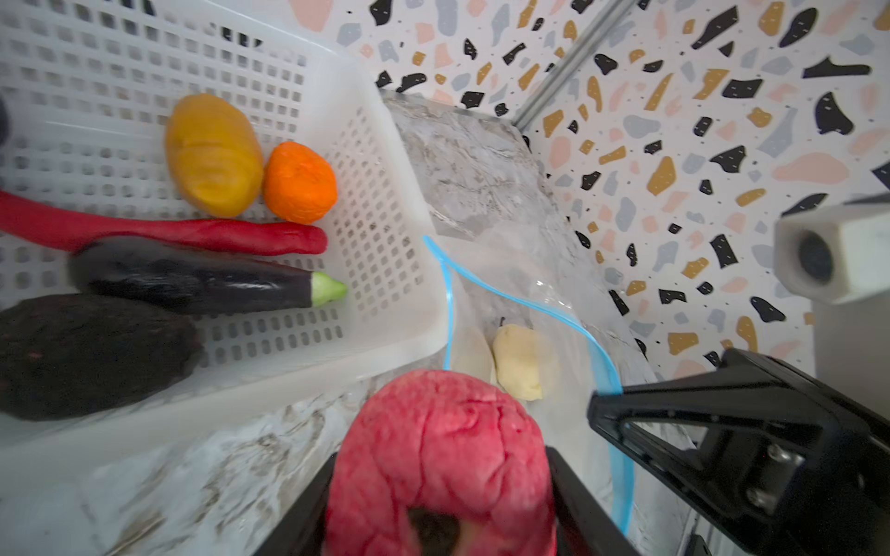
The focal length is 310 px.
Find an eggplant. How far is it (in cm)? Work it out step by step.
Pixel: (190, 281)
Endpoints: (200, 314), (212, 251)
Span in pixels = sqrt((212 - 200)^2 + (314 - 251)^2) = 64 px
True span: about 4.0 cm
Depth = focal length * true span / span in pixels = 310 * 4.0 / 64 = 19.4 cm
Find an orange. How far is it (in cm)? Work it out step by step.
Pixel: (298, 182)
Endpoints: (285, 219), (315, 153)
Span in pixels = sqrt((315 - 285)^2 + (219 - 153)^2) = 72 px
True span: about 6.0 cm
Depth = focal length * true span / span in pixels = 310 * 6.0 / 72 = 25.8 cm
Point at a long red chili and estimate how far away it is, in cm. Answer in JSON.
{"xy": [79, 224], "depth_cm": 19.1}
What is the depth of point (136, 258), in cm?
18.4
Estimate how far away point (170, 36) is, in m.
0.215
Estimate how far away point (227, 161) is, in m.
0.220
